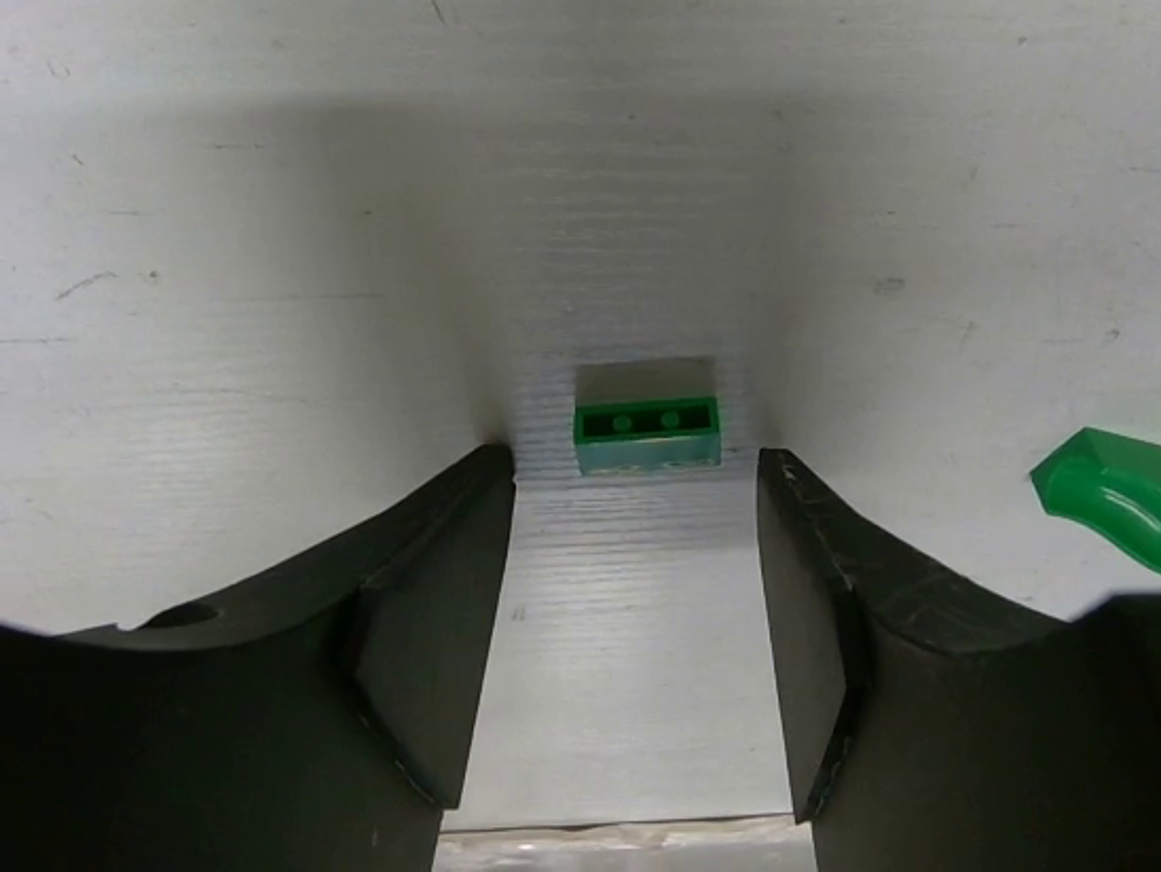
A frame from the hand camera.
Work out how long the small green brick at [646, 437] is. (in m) Roughly 0.024 m
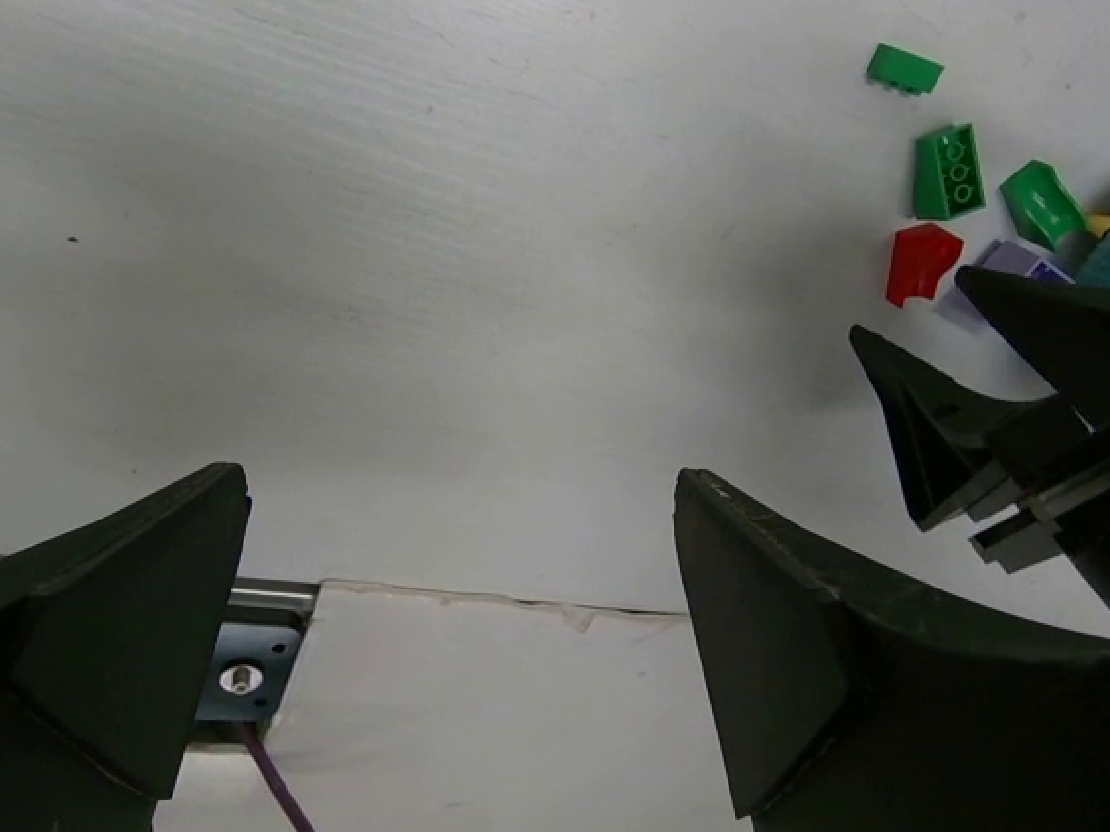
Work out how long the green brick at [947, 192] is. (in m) Roughly 0.032 m
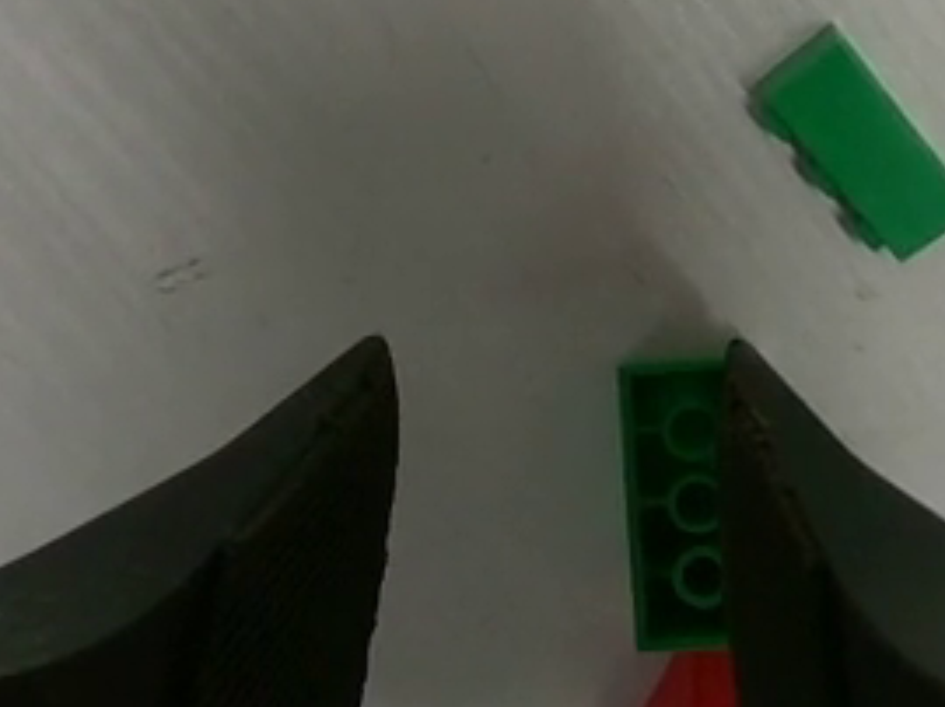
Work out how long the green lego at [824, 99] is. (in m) Roughly 0.025 m
